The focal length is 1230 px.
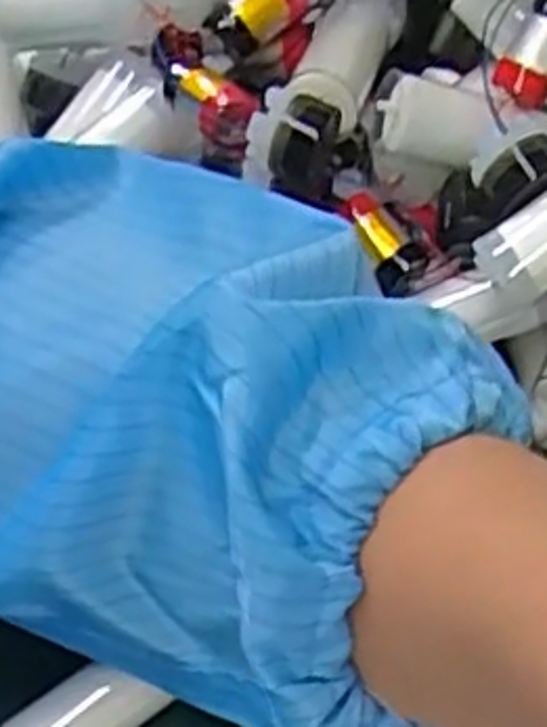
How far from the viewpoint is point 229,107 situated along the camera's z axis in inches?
12.99

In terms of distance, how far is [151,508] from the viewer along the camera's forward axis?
24.0 cm

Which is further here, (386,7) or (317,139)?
(386,7)

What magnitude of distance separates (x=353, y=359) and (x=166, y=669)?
3.48 inches

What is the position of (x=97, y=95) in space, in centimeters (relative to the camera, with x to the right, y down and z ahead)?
(-5.2, -7.9, 38.6)

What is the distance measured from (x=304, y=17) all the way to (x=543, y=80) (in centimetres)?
7.6

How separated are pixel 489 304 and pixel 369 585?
0.400 feet

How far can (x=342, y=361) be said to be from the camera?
22.4cm

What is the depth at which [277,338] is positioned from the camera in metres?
0.217

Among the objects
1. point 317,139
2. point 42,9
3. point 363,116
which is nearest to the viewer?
point 317,139

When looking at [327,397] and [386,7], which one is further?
[386,7]

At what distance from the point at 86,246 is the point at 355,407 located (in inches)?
3.41

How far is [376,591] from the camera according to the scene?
218 millimetres

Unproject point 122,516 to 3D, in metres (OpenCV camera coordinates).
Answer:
(-0.029, 0.030, 0.241)

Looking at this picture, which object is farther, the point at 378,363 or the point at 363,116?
the point at 363,116

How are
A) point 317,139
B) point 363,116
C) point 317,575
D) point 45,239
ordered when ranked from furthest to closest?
point 363,116
point 317,139
point 45,239
point 317,575

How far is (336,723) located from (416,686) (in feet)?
0.061

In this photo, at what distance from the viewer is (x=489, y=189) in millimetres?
311

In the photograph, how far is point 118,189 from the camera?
0.291 metres

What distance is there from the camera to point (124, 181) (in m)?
0.293

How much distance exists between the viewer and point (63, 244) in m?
0.281

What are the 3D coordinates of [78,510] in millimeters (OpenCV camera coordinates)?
(-38, 29, 241)

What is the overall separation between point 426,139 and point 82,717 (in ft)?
0.553
